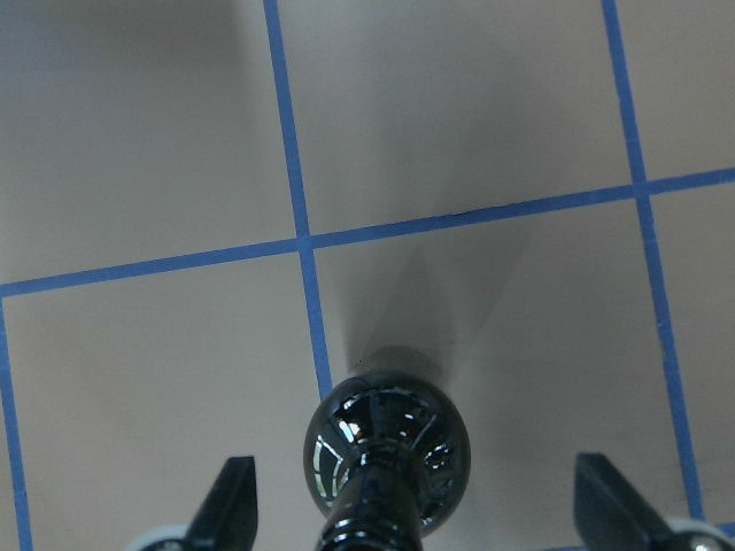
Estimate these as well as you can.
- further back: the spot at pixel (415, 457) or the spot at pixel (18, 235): spot at pixel (18, 235)
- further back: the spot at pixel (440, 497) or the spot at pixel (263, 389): spot at pixel (263, 389)
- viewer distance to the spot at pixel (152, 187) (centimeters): 39.5
